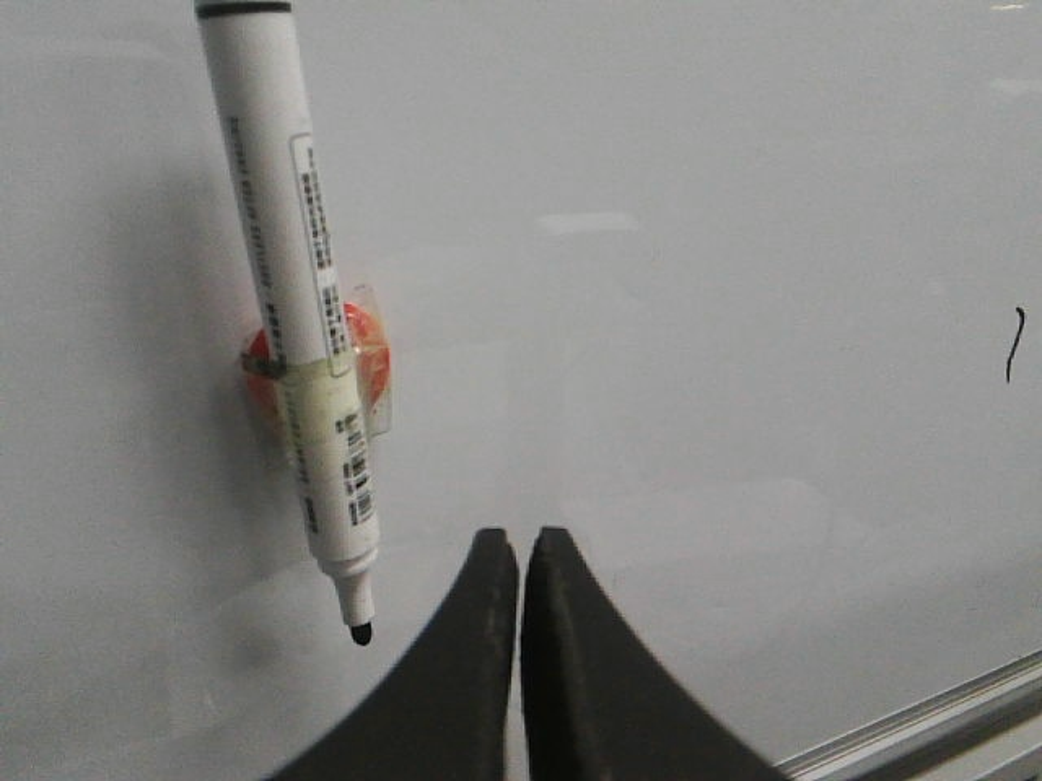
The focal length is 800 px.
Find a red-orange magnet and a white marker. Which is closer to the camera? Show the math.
Red-orange magnet: at (376, 365), depth ≈ 17.3 cm
White marker: at (293, 309), depth ≈ 14.6 cm
Comparison: 14.6 < 17.3
Closer: white marker
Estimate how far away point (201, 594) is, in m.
0.187
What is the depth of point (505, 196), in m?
0.191
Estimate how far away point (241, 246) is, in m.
0.167
